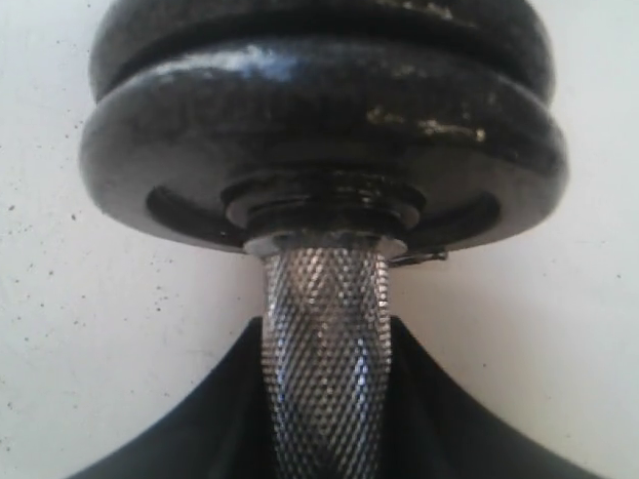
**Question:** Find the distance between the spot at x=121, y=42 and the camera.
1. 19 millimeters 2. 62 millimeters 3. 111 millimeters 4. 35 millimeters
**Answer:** 2

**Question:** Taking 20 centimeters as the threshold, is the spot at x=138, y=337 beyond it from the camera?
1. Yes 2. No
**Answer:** 2

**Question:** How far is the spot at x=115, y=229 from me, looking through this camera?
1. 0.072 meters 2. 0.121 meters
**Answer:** 2

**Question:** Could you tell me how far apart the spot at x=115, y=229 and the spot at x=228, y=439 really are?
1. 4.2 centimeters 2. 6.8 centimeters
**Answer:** 2

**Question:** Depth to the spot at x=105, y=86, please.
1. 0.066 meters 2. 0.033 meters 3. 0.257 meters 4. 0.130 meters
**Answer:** 1

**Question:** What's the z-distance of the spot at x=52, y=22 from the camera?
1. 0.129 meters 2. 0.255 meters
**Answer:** 1

